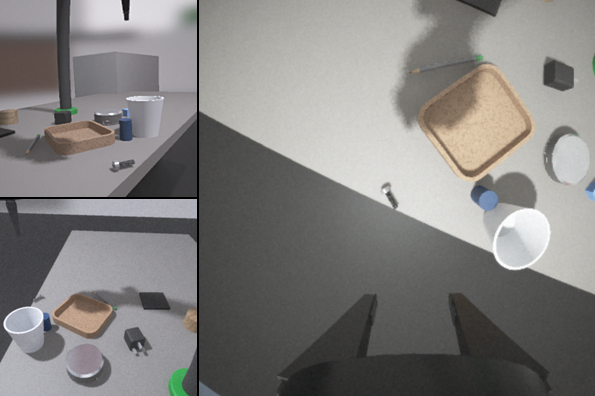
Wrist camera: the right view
Give the end-effector-frame move to the cylinder at (484, 198), all three parts. In mm, please. A rough figure will do. Spell it out. Answer: right by ninety-nine millimetres, up by twenty millimetres, forward by one hundred ninety-one millimetres
Given the gripper's current pointing direction, how far ahead of the fingertips is the bolt in mm? A rough figure will do. Spell it out. Answer: two hundred twenty-four millimetres
In the wrist camera's image, what's the vertical gap between the block at (594, 191) and the gripper's pointing direction in mm? A rough figure will do. Spell it out. Answer: up by twenty-five millimetres
